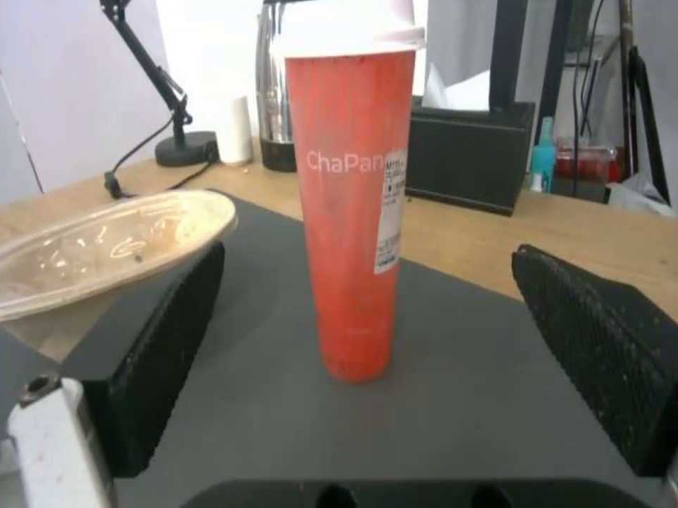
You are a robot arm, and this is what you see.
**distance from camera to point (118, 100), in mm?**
roughly 1006 mm

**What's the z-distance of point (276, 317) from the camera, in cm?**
roughly 32.2 cm

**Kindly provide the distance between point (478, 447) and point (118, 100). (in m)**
roughly 1.163 m

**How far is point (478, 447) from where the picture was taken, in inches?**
roughly 8.5 in

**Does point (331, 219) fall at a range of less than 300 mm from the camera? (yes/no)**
yes

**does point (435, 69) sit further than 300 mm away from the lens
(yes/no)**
yes

